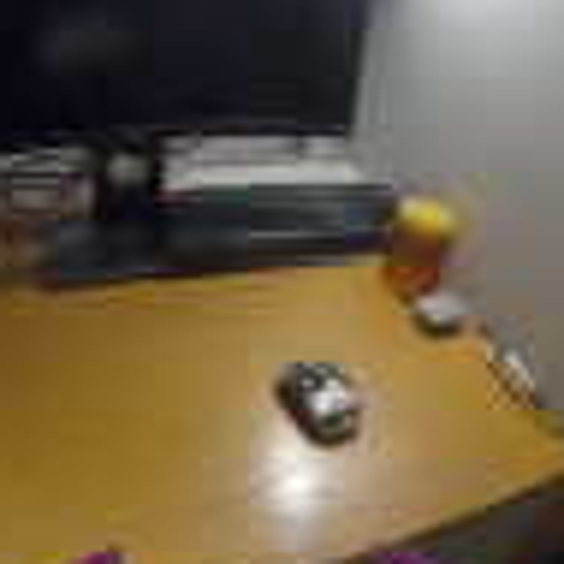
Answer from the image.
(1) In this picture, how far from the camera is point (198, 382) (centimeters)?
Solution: 51.5 cm
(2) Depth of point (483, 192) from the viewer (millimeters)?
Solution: 628 mm
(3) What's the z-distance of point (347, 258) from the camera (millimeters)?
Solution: 744 mm
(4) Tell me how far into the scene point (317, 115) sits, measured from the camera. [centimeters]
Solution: 63.9 cm
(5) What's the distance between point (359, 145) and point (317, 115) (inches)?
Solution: 10.8 in
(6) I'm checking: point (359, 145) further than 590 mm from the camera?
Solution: Yes
